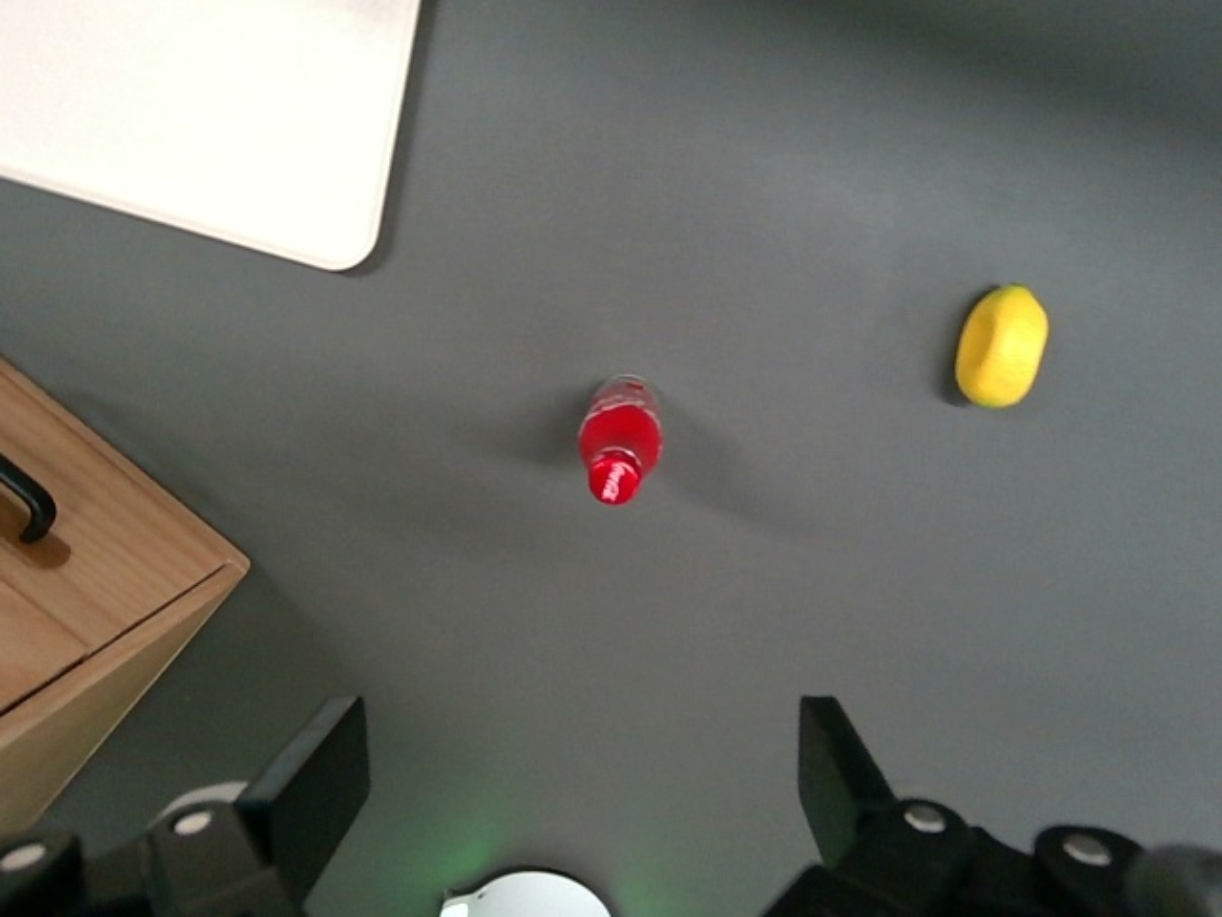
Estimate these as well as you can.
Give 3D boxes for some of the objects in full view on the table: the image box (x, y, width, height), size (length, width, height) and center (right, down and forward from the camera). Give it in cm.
red bottle: [579, 374, 84, 130], [4.8, 4.3, 19.1], [0.7, -2.4, 47.7] cm
yellow mango: [955, 285, 93, 124], [8.2, 4.6, 4.7], [27.5, -8.1, 52.1] cm

